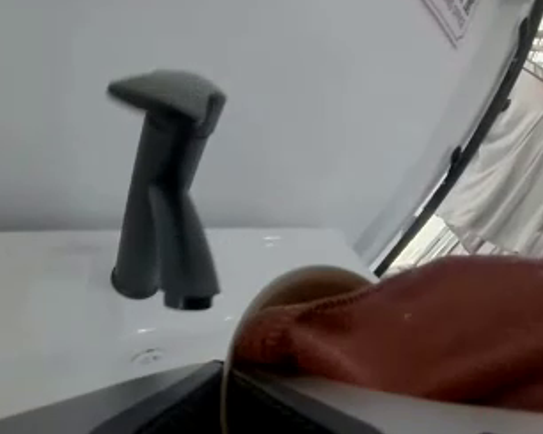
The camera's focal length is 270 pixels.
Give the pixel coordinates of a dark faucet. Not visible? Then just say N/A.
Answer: (164, 199)
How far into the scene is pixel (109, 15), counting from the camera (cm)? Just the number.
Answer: 15.0
